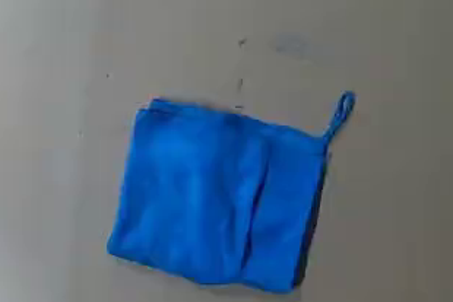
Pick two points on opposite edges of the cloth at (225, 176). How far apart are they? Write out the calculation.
Actual size ≈ 17.3 cm
Edges: (128, 154), (320, 198)
Apparent size = √((320 - 128)² + (198 - 154)²) = 197 px
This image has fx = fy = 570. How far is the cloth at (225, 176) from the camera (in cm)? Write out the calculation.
Distance from the camera = focal length × actual size / apparent size = 570 × 17.3 / 197 = 50.1 cm
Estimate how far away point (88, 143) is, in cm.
50.7
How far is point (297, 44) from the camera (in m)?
0.488
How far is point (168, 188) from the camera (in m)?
0.497
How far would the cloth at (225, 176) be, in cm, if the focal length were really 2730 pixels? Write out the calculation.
Distance from the camera = focal length × actual size / apparent size = 2730 × 17.3 / 197 = 239.7 cm
